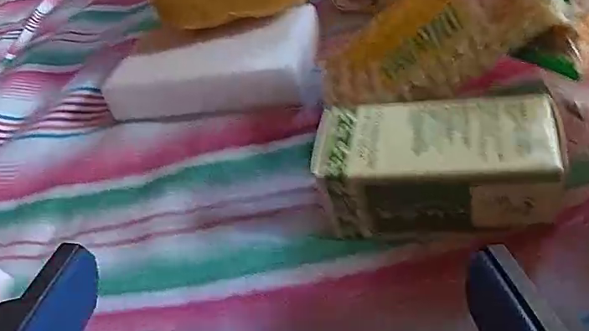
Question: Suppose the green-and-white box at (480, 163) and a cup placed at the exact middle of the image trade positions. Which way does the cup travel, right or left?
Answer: Right.

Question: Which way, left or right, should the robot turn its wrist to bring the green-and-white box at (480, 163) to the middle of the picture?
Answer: Right.

